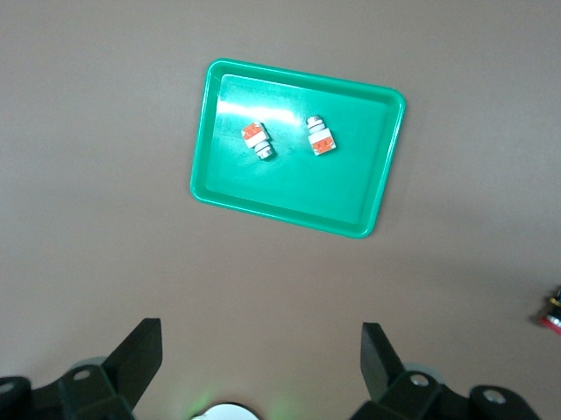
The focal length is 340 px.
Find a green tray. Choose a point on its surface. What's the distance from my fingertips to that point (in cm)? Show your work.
Where the fingertips would meet: pixel (261, 341), depth ≈ 16.4 cm
Green tray: pixel (369, 187), depth ≈ 59.3 cm
Forward = object depth − fingertip depth = 59.3 − 16.4 = 42.9 cm
Right of the fingertips ≈ 16.1 cm
Down from the fingertips ≈ -10.8 cm
Straight-line distance = √(forward² + right² + down²) = √(42.9² + 16.1² + (-10.8)²) = 47.1 cm
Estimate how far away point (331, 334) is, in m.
0.659
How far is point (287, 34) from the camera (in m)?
0.572
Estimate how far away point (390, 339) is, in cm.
64.2
